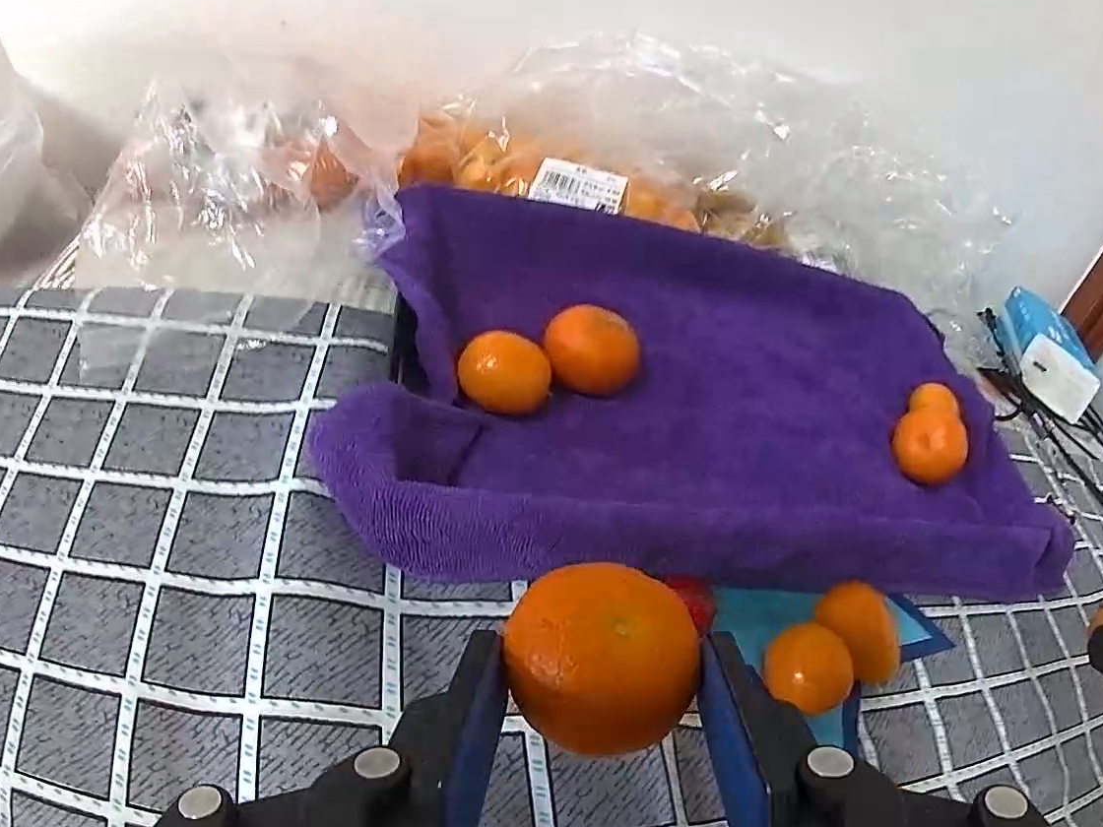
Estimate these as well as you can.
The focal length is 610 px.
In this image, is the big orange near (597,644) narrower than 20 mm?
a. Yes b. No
b
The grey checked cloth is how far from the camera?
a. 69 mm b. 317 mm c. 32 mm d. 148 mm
d
